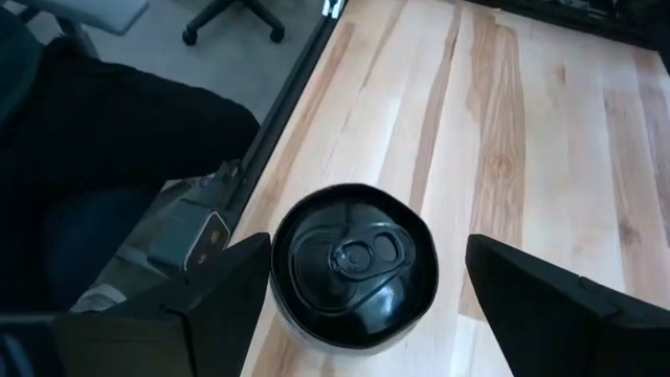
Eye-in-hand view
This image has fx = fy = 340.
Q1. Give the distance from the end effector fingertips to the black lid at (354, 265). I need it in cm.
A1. 0.8 cm

